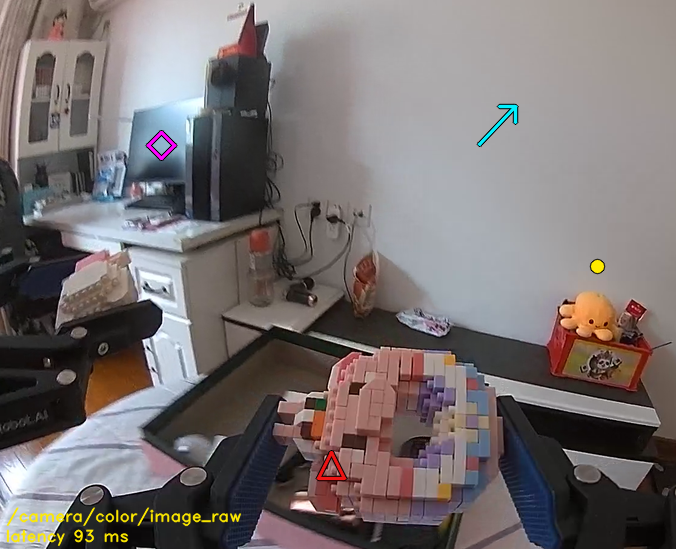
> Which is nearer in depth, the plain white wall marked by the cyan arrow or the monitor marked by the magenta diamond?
the plain white wall
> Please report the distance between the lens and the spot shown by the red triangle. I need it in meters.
0.082 m
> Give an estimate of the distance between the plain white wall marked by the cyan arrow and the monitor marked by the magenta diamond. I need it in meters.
1.422 m
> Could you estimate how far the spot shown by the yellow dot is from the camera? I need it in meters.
1.051 m
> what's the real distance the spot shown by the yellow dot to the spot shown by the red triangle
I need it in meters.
1.311 m
